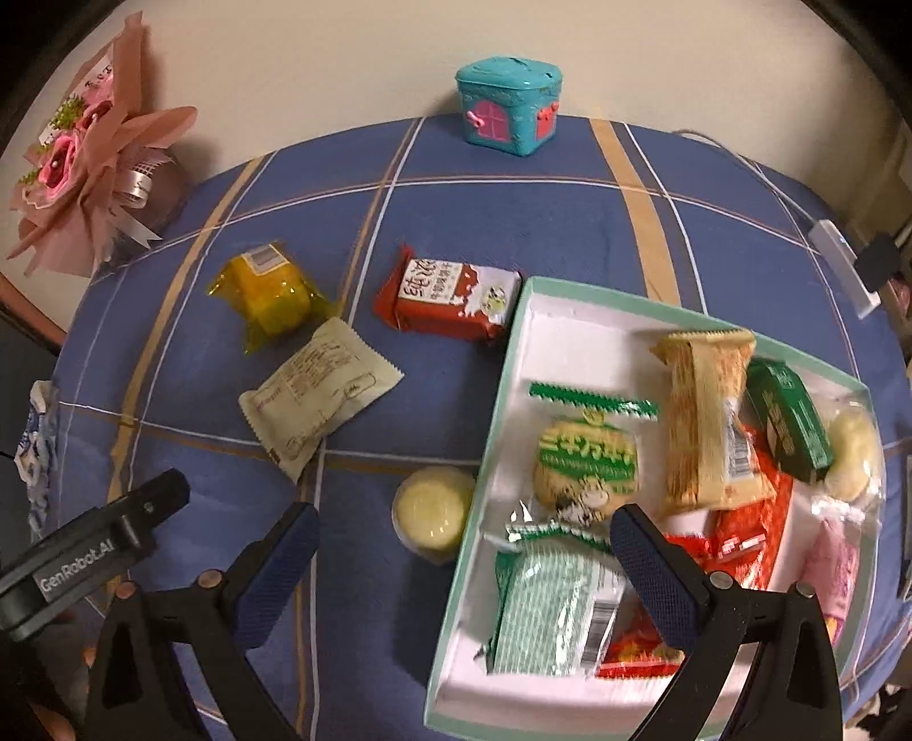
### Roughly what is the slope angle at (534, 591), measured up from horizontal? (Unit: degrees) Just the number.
3

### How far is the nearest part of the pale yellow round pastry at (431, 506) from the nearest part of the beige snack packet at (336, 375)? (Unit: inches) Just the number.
2.0

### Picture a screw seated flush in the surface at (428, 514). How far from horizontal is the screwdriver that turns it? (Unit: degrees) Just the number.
83

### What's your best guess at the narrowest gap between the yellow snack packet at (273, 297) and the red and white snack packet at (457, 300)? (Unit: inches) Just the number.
1.5

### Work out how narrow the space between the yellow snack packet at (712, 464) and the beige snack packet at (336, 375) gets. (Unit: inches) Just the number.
5.5

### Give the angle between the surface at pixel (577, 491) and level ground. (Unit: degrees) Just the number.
9

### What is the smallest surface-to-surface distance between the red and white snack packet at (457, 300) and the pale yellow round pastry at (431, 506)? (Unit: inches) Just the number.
2.7

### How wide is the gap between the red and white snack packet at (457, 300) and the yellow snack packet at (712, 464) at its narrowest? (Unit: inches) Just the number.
3.1

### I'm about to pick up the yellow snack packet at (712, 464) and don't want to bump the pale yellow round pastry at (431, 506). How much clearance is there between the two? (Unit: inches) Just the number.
3.6

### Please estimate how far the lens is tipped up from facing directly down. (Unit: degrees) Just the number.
25

